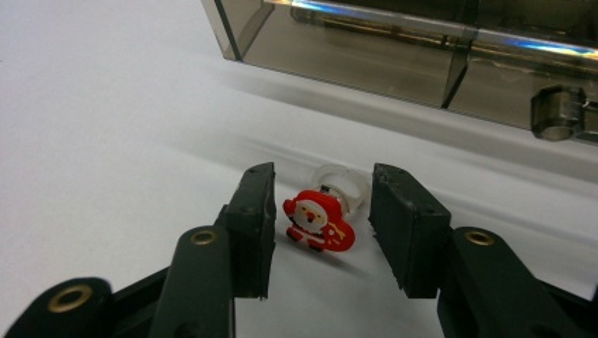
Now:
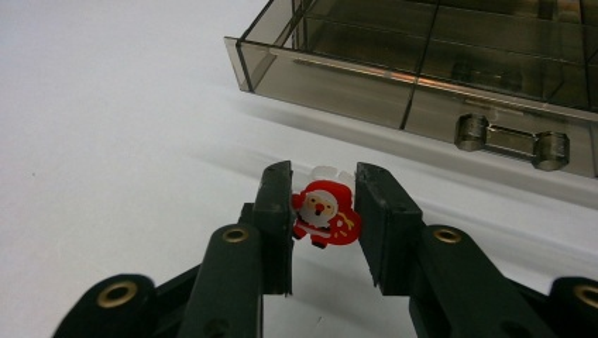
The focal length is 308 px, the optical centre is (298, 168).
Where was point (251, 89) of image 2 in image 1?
[239, 57]
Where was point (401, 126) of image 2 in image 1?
[444, 103]
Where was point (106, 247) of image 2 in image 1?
[61, 268]
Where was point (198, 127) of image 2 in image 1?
[176, 108]
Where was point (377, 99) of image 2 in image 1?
[414, 66]
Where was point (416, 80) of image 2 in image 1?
[481, 37]
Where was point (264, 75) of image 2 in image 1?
[255, 37]
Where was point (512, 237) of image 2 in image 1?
[587, 248]
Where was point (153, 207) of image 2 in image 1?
[120, 214]
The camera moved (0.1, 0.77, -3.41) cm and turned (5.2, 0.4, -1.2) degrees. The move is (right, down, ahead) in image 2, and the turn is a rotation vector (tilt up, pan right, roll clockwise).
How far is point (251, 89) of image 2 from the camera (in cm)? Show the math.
In image 1: (239, 57)
Lens distortion: small
With the camera's turn undone = (239, 57) rotated by (-5.2, -0.4, 1.2) degrees = (240, 86)
Parallax in x = 240 - 251 = -11 px
Pixels from centre = 240 - 298 = -58 px
Depth = (focal length * move right - pixels from centre * move ahead) / parallax = (308 * 0.1 - (-58) * (-3.41)) / (-11) = (30.8 - 197.78) / (-11) = -166.98 / (-11) = 15.2 cm
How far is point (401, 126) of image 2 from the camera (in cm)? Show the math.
In image 1: (444, 103)
Lens distortion: small
With the camera's turn undone = (444, 103) rotated by (-5.2, -0.4, 1.2) degrees = (440, 135)
Parallax in x = 440 - 401 = 39 px
Pixels from centre = 440 - 298 = 142 px
Depth = (focal length * move right - pixels from centre * move ahead) / parallax = (308 * 0.1 - 142 * (-3.41)) / 39 = (30.8 - (-484.22)) / 39 = 515.02 / 39 = 13.2 cm
